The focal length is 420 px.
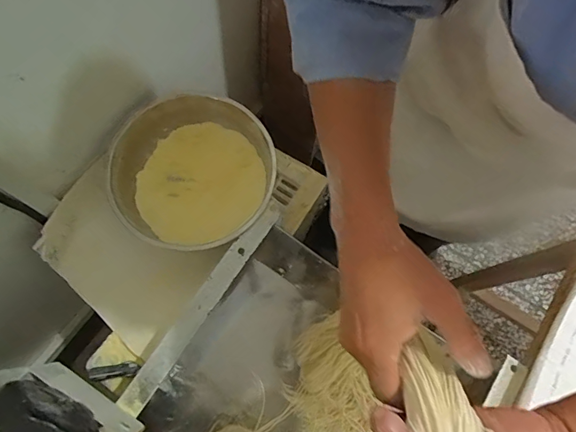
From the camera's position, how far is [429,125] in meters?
0.64

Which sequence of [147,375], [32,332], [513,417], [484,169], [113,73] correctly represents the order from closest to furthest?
[513,417], [147,375], [113,73], [484,169], [32,332]

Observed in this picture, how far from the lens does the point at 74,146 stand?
23.60 inches

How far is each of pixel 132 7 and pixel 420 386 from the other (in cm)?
53.8

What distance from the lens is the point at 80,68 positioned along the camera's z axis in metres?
0.51

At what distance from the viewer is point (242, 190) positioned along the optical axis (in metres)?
0.71

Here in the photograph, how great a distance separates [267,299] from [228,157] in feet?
0.85

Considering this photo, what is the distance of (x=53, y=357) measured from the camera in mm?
889

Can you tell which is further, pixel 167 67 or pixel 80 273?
pixel 167 67

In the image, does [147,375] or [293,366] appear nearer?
[147,375]

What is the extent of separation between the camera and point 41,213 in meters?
0.59

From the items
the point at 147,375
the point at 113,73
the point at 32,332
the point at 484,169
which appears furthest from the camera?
the point at 32,332

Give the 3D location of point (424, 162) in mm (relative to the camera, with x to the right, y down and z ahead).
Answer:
(209, -82, 657)

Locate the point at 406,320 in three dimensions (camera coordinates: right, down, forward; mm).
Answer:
(74, 66, 267)

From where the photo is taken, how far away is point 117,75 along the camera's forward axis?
589 mm

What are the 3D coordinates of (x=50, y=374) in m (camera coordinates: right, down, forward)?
(-0.279, 0.185, 0.472)

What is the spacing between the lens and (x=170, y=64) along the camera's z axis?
69.7cm

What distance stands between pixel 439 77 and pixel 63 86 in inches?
18.36

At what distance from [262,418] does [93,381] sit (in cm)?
23.5

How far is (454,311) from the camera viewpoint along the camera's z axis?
0.27 m

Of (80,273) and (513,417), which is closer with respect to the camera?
(513,417)

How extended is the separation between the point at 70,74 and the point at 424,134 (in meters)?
0.49

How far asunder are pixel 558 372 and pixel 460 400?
0.37m
